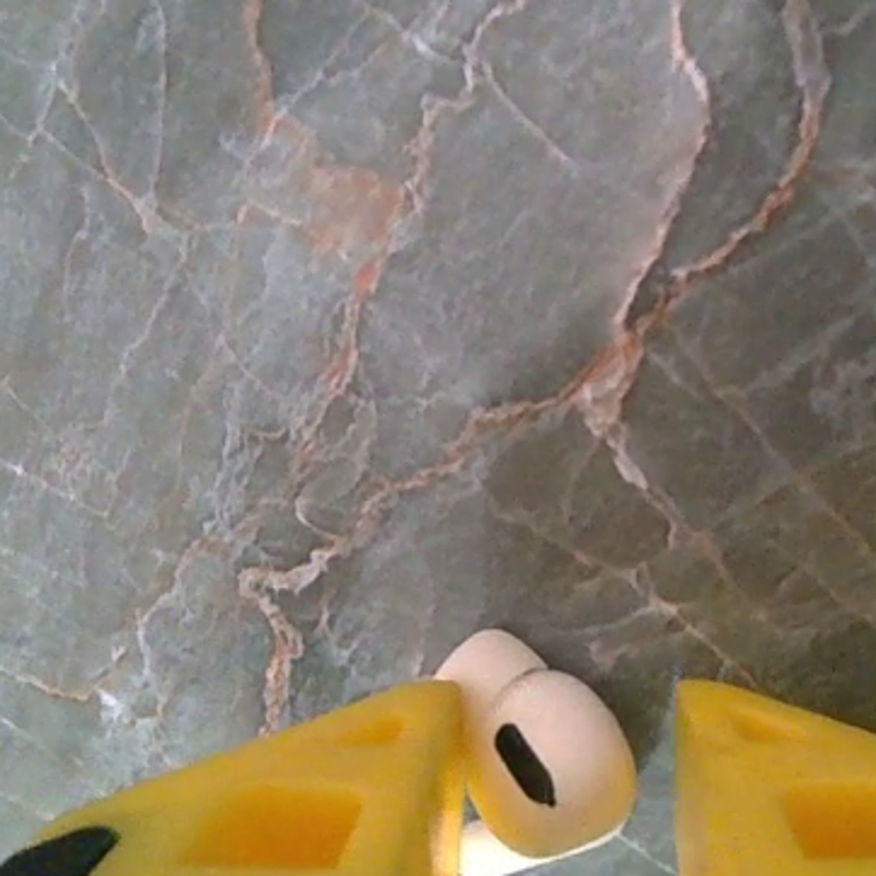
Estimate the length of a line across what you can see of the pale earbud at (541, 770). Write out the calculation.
Physical span ≈ 1.9 cm
Endpoints: (526, 647), (553, 858)
Span in pixels = √((553 - 526)² + (858 - 647)²) = 213 px
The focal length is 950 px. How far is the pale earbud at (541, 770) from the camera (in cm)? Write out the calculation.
Depth = focal length · physical span / span in pixels = 950 · 1.9 / 213 = 8.5 cm
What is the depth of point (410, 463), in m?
0.092
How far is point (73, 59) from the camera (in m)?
0.089
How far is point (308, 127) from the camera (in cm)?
8.4
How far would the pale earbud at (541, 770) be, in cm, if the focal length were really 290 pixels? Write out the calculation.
Depth = focal length · physical span / span in pixels = 290 · 1.9 / 213 = 2.6 cm
